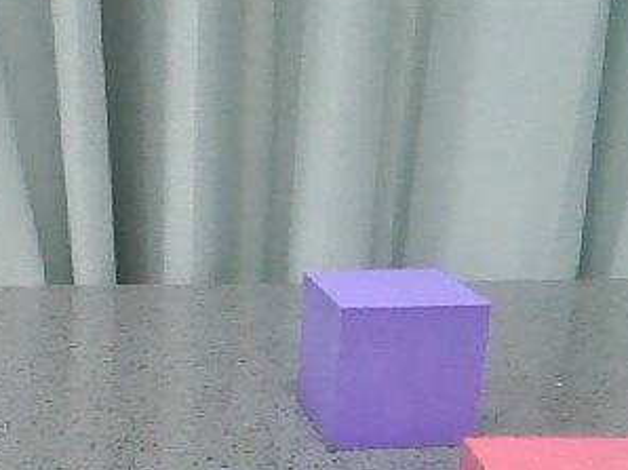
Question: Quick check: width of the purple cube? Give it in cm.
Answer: 8.0 cm

